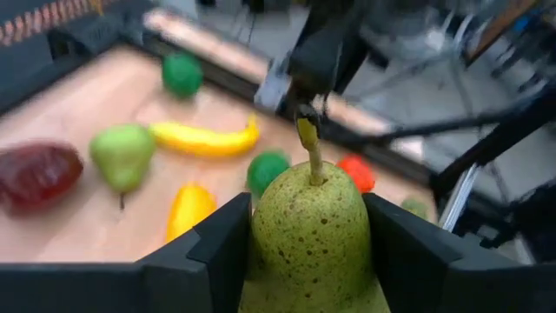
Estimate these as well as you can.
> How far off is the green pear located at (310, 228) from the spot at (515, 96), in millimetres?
Roughly 5556 millimetres.
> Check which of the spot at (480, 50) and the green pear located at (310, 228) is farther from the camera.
The spot at (480, 50).
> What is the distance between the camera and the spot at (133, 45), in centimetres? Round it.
Roughly 54 centimetres.
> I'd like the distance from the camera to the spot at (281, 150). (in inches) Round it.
Roughly 21 inches.
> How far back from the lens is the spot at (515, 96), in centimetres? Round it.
Roughly 423 centimetres.
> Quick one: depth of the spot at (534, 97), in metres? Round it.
Roughly 0.45 metres.
